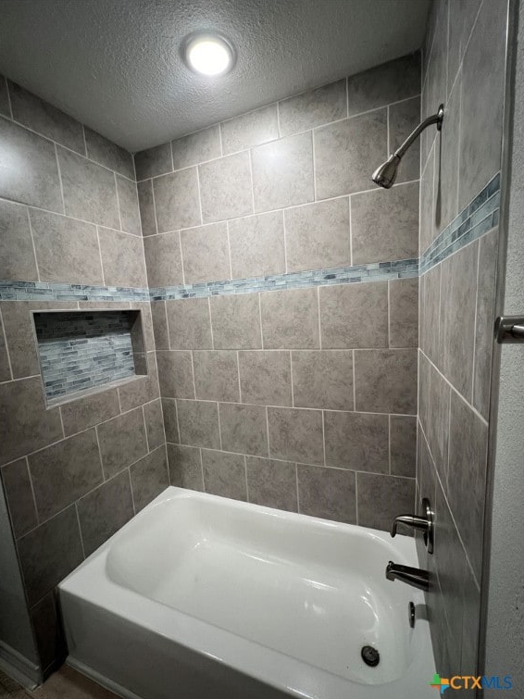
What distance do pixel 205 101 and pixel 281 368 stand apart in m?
1.29

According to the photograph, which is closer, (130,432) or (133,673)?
(133,673)

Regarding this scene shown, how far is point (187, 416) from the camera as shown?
176cm

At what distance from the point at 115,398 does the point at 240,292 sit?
34.4 inches

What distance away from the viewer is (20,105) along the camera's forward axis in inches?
45.0

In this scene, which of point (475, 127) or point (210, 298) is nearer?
point (475, 127)

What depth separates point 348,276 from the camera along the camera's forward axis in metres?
1.30

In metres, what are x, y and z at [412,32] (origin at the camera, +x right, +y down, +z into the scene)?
(0.54, -1.13, 1.02)

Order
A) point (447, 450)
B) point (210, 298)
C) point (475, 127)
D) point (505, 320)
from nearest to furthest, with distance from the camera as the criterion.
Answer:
point (505, 320)
point (475, 127)
point (447, 450)
point (210, 298)

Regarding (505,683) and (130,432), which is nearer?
(505,683)

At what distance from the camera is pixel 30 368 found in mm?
1132

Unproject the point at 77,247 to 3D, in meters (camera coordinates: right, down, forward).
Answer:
(-0.87, -0.48, 1.34)

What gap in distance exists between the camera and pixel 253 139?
1.39 meters

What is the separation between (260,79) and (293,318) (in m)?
1.01

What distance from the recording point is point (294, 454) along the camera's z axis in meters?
1.53

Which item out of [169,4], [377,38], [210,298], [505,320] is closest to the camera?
[505,320]

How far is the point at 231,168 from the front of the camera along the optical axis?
56.9 inches

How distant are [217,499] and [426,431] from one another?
4.14ft

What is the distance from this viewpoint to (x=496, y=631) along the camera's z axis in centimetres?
42

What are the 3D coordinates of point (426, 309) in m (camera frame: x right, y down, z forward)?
(0.62, -0.15, 1.07)

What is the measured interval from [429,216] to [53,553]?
6.59 ft

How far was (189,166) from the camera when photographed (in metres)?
1.53

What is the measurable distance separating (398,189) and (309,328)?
69cm
